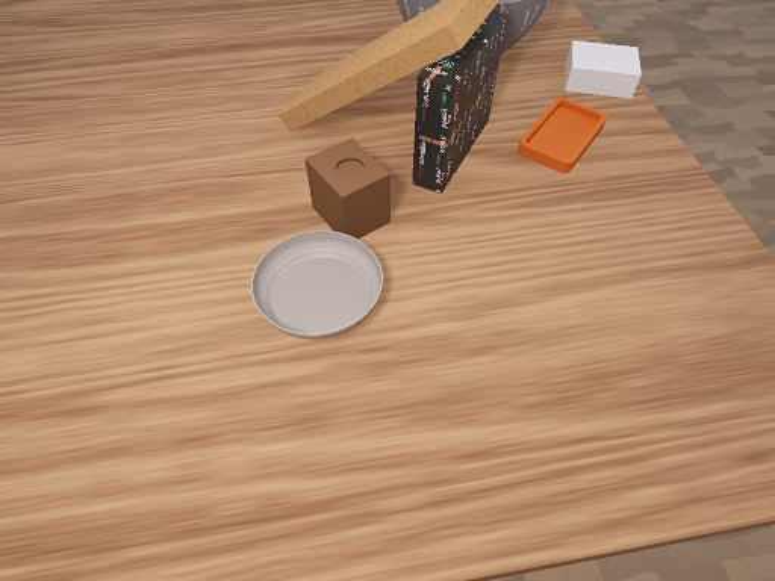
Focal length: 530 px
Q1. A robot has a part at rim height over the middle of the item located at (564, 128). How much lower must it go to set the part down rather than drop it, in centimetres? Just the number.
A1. 0.8

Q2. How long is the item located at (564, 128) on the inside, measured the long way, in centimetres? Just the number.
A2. 9.5

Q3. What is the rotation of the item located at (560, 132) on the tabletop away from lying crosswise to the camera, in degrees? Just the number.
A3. 54

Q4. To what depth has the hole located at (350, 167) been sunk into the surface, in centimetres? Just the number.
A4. 0.3

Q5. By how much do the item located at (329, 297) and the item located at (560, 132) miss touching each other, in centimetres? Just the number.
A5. 22.9

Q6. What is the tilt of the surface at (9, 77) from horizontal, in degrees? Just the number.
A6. 0

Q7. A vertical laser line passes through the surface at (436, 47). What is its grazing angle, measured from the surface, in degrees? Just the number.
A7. 0

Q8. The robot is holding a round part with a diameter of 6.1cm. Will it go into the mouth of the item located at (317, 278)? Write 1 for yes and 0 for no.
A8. 1

